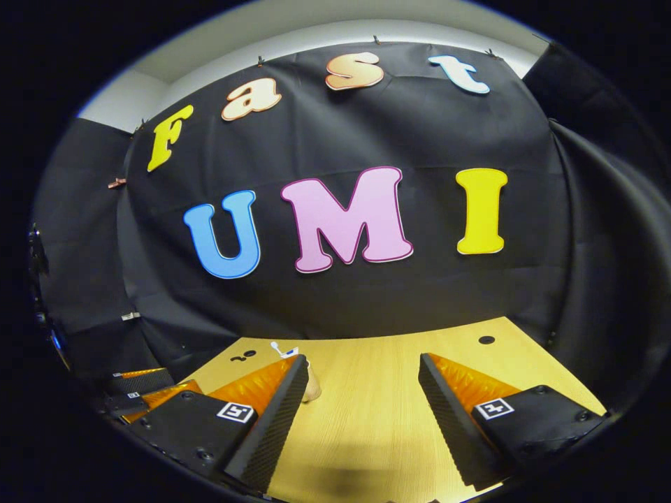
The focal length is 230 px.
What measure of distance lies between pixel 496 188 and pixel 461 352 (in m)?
0.56

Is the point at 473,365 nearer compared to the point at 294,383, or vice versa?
the point at 294,383

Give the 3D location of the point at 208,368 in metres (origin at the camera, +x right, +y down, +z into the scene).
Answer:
(-0.477, 0.470, 0.616)

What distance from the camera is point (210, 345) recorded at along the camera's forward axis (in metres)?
0.82

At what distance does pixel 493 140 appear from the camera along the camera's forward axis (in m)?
0.49

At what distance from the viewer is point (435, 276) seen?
62.7 centimetres

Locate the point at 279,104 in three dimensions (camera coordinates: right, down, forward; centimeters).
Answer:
(-19.3, -53.3, 55.9)

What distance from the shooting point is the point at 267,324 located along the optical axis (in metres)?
0.81

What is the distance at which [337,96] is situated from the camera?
53.8 cm

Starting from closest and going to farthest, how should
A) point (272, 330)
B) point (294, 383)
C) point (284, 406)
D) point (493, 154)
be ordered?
point (284, 406)
point (294, 383)
point (493, 154)
point (272, 330)

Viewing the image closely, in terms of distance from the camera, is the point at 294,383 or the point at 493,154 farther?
the point at 493,154

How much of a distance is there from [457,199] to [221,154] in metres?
0.75

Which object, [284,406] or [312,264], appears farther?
[312,264]

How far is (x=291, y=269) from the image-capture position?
681 mm

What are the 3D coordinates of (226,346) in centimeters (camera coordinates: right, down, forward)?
(-50.1, 46.9, 83.8)

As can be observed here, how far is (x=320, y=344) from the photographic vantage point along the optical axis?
2.486 feet

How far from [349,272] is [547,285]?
0.75m

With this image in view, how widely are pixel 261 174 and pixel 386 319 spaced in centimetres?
65.5

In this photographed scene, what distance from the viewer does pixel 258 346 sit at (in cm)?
78.9

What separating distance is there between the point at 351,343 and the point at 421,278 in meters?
0.35

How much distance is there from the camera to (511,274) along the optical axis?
57.4cm

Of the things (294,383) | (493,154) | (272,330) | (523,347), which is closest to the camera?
(294,383)

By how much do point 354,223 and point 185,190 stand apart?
619 millimetres
